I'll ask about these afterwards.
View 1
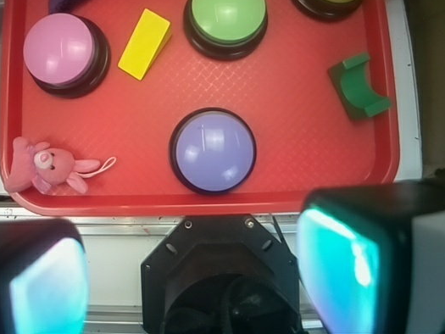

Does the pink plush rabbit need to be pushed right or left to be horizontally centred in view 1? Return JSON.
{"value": "right"}
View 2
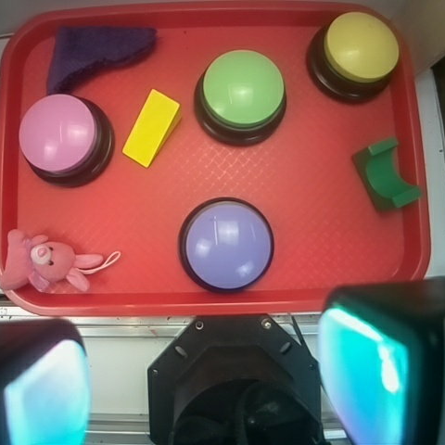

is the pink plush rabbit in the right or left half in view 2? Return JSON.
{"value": "left"}
